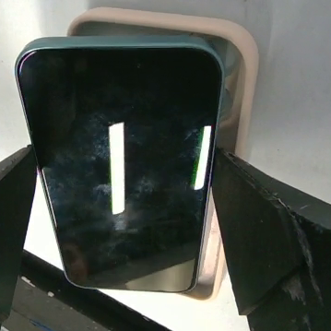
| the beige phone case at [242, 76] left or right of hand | Right. |
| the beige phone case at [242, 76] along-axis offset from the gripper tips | 0.5 in. |
